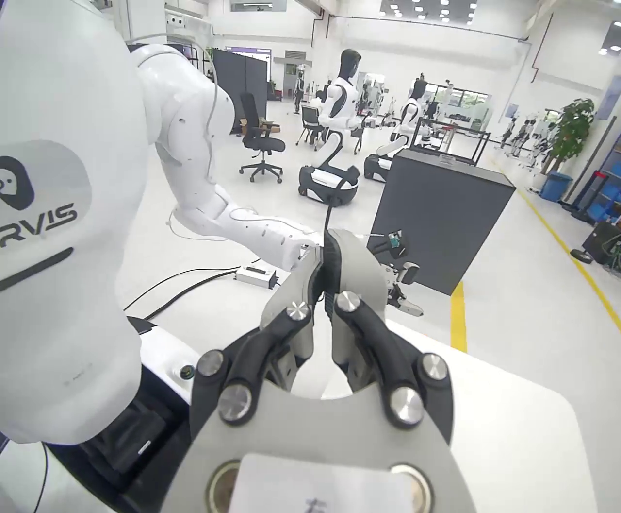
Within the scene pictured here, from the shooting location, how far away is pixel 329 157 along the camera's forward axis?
2423mm

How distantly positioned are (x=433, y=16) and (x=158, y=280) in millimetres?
6400

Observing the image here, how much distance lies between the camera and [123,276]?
5.146 feet

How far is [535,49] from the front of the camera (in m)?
4.03

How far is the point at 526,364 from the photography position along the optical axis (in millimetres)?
1435

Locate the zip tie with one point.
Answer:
(329, 213)

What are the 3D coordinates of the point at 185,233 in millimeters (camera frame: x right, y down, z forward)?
(-1202, -105, 2057)

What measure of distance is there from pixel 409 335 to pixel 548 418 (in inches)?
13.97

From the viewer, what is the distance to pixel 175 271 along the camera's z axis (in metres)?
1.69

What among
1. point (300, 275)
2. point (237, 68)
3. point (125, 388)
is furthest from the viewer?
point (237, 68)

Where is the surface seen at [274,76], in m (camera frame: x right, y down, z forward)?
(-1.107, -4.107, 5.577)

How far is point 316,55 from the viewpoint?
206.45 inches

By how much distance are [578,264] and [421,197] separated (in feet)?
8.69

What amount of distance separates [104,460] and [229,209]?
32.91 inches

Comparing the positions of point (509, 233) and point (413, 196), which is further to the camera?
point (509, 233)

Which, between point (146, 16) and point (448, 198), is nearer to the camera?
point (448, 198)

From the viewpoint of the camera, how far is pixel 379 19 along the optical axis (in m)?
4.66

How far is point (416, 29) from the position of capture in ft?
14.97
